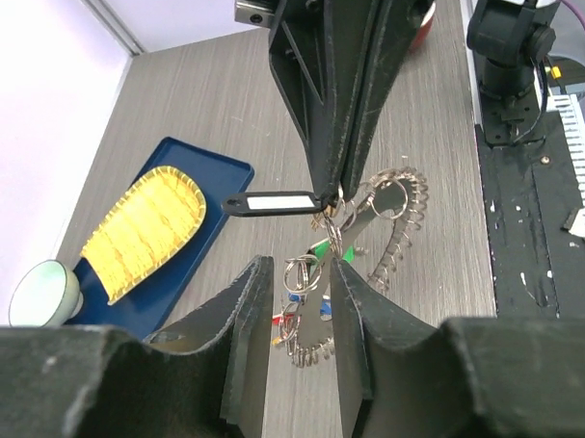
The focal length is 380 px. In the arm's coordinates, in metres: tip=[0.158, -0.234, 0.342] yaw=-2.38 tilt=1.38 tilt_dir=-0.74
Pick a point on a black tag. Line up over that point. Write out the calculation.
Black tag: pixel (275, 204)
Going straight down, the gripper lands at: (399, 363)
Error right in the image ≈ -0.013 m
Error up in the image ≈ 0.031 m
Image right, in the arm's axes = (cos(yaw), sin(yaw)) = (cos(-2.38), sin(-2.38)) = (-0.724, -0.690)
Image up, in the arm's axes = (-sin(yaw), cos(yaw)) = (0.690, -0.724)
Move = error right × image right + error up × image up = -0.013 × (-0.724, -0.690) + 0.031 × (0.690, -0.724) = (0.031, -0.013) m
New position = tip + move = (0.158, -0.234) + (0.031, -0.013) = (0.189, -0.247) m
Distance to move = √(0.031² + (-0.013)²) = 0.034 m
Lined up before the move (within 0.02 m)? 0.034 ≥ 0.02, so no
